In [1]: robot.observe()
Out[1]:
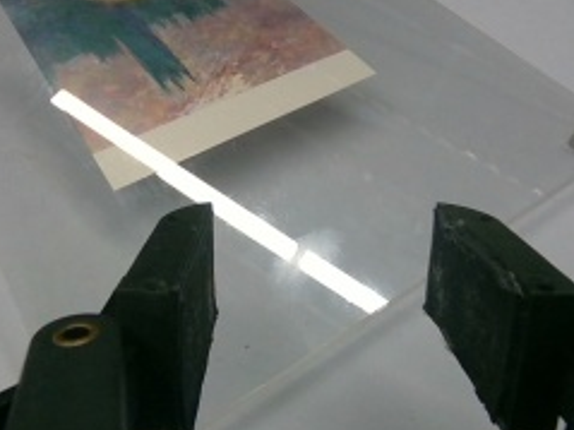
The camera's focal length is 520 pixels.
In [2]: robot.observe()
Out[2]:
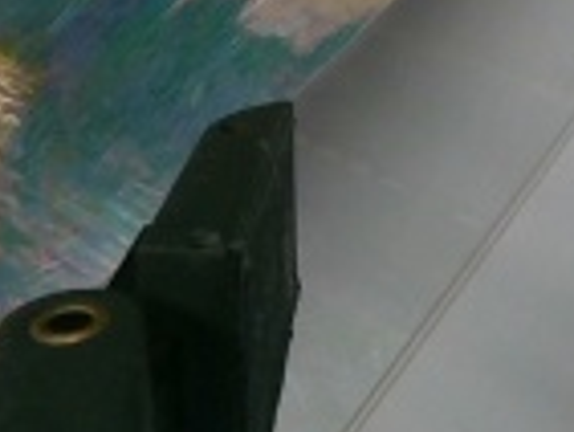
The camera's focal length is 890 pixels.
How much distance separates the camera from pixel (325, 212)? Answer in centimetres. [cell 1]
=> 21.7cm.
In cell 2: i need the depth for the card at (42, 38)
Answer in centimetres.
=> 18.7cm.
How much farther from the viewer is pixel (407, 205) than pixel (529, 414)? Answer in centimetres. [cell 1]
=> 14.2cm.
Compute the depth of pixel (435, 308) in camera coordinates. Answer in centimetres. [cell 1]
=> 10.0cm.
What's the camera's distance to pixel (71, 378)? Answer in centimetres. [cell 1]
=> 6.2cm.
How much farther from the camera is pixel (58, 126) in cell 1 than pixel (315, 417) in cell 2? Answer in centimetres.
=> 9.6cm.
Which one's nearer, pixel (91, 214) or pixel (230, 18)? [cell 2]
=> Pixel (91, 214).
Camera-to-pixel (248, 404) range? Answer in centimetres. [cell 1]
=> 16.1cm.
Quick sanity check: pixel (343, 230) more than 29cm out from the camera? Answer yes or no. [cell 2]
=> No.
